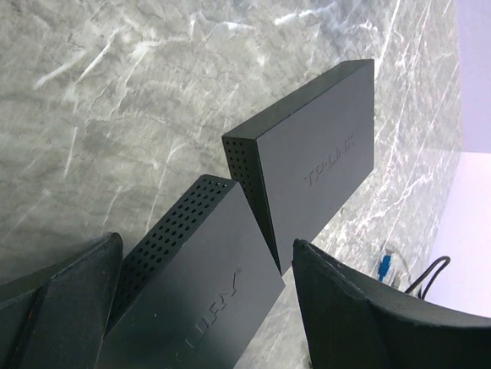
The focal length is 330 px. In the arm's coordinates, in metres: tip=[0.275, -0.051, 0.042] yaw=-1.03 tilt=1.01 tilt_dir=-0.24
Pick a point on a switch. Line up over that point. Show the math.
Switch: at (195, 296)
Going straight down, the gripper lands at: (199, 242)
Offset right in the picture ≈ -0.002 m
Offset up in the picture ≈ -0.028 m
Picture right, in the arm's axes = (cos(yaw), sin(yaw)) = (cos(-1.03), sin(-1.03)) = (0.515, -0.857)
Picture up, in the arm's axes = (-sin(yaw), cos(yaw)) = (0.857, 0.515)
Move = offset right × picture right + offset up × picture up = -0.002 × (0.515, -0.857) + (-0.028) × (0.857, 0.515) = (-0.025, -0.013) m
New position = tip + move = (0.275, -0.051) + (-0.025, -0.013) = (0.250, -0.064) m
Length of the move = √((-0.025)² + (-0.013)²) = 0.028 m
Lined up before the move (within 0.02 m)? 0.028 ≥ 0.02, so no
